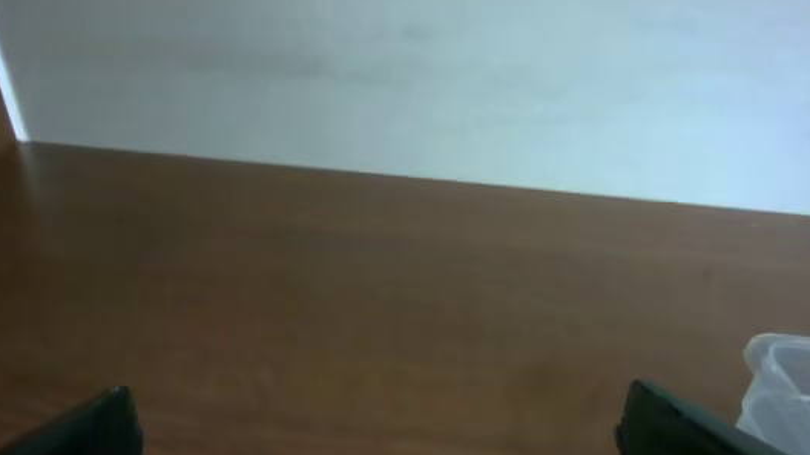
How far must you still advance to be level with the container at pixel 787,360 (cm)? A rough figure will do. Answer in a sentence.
The gripper's remaining advance to be level with the container at pixel 787,360 is 11 centimetres.
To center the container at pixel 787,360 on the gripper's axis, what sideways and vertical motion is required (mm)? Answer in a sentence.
The alignment correction needed for the container at pixel 787,360 in gripper coordinates is 192 millimetres right and 86 millimetres down.
